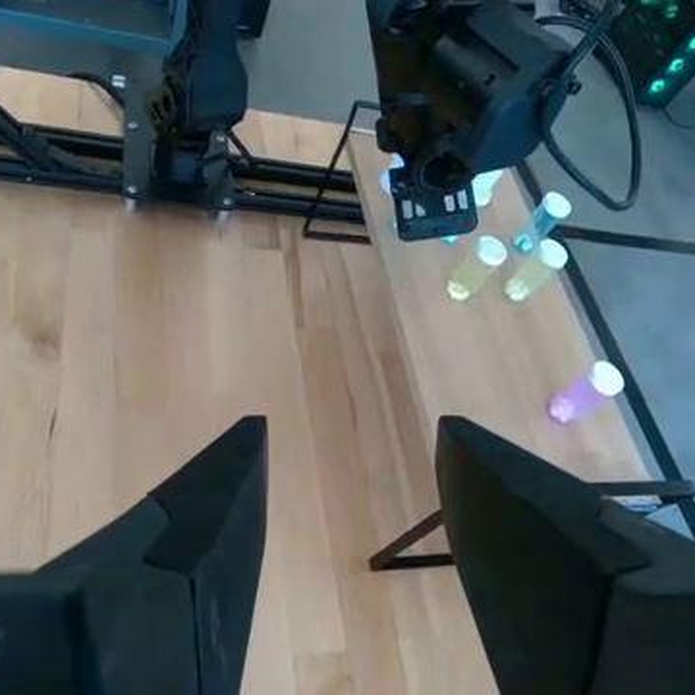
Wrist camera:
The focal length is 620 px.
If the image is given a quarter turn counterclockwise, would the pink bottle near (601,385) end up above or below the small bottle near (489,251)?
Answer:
above
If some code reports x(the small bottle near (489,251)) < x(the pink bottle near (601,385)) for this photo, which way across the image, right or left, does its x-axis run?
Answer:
right
